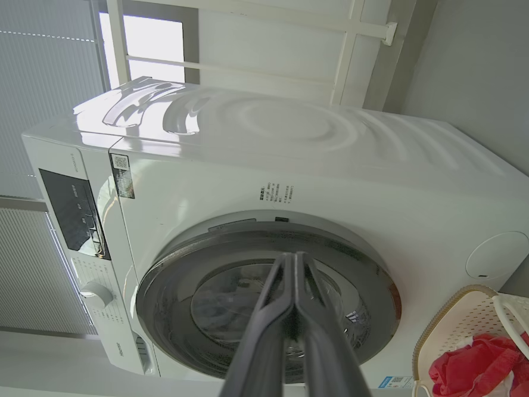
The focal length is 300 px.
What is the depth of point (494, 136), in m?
0.629
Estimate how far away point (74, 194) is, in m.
0.438
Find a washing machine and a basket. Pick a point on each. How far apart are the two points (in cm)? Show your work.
Washing machine: pixel (204, 179), depth ≈ 40.6 cm
Basket: pixel (482, 312), depth ≈ 49.5 cm
Difference in the image plane ≈ 50.1 cm
Depth difference = 49.5 − 40.6 = 8.9 cm
Distance = √(difference in the image plane² + depth difference²) = √(50.1² + 8.9²) = 50.9 cm
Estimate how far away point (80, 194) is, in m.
0.436
